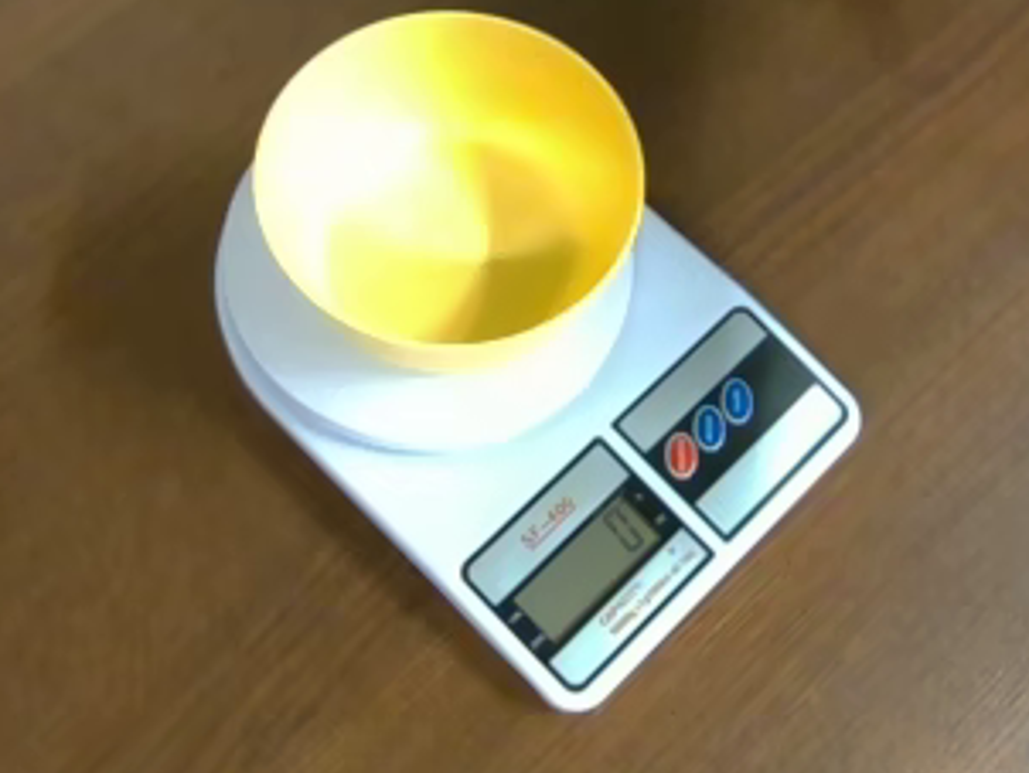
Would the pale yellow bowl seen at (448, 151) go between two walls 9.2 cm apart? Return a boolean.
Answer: False
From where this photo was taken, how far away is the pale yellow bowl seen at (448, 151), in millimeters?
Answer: Maybe 390 mm.
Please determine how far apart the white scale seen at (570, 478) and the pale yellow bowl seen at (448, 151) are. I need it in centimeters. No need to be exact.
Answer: roughly 12 cm
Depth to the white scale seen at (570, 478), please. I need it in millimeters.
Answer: The white scale seen at (570, 478) sits about 374 mm away.
